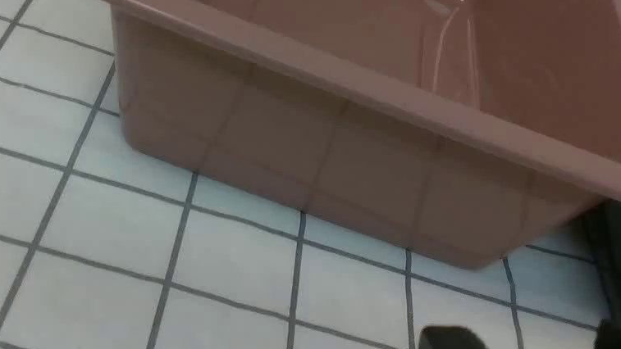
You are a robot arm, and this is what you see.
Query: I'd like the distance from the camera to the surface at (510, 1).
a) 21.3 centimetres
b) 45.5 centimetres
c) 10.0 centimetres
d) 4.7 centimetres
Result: b
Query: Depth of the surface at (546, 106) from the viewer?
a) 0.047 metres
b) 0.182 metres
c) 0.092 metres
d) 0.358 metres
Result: d
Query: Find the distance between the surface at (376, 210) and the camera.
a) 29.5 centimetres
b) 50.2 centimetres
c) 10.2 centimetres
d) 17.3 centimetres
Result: a
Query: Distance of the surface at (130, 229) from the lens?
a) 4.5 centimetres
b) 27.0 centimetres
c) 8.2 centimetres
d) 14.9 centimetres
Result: b
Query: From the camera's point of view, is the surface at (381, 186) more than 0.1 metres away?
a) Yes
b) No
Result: a
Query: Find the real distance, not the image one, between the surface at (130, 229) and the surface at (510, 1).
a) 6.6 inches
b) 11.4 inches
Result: b
